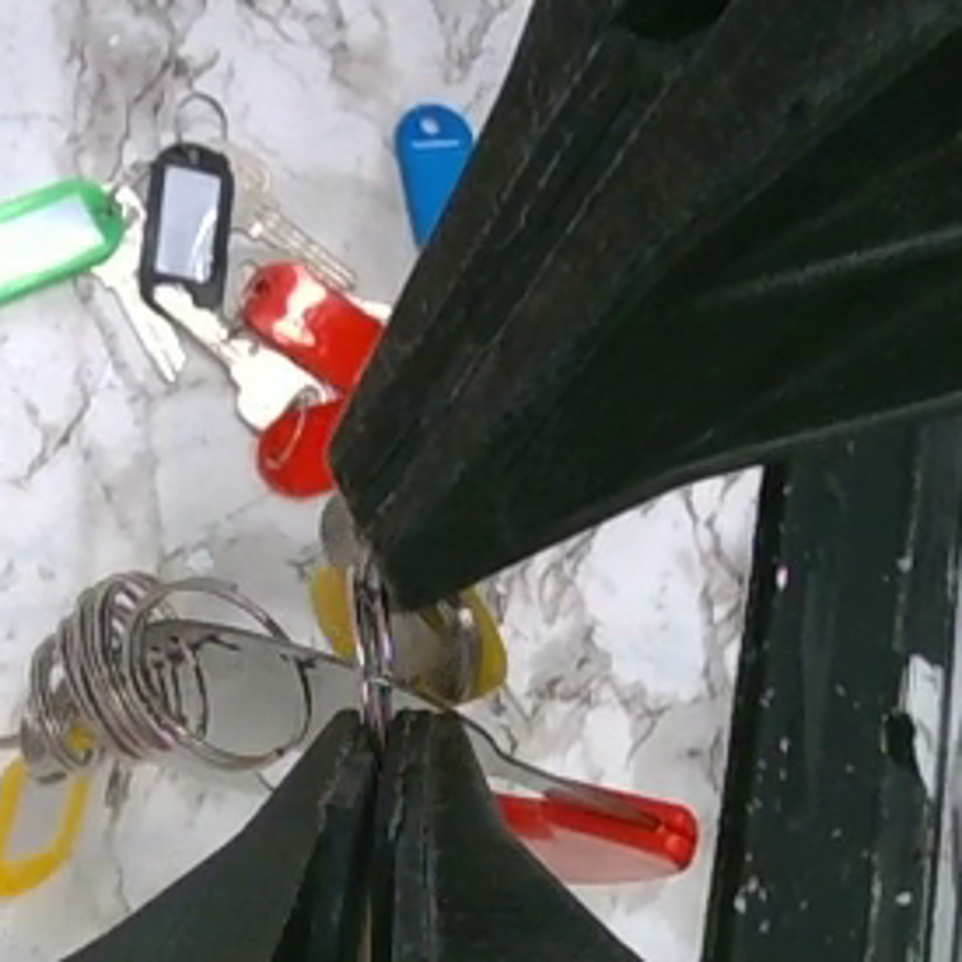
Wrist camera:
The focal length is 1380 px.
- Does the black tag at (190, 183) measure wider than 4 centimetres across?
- Nope.
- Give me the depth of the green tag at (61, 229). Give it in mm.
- Depth: 338 millimetres.
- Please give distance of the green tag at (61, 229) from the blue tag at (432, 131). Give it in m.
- Roughly 0.107 metres in a straight line.
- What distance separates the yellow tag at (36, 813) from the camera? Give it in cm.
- 31.1 centimetres, roughly.
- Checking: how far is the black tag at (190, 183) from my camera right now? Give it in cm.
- It's 35.1 centimetres away.
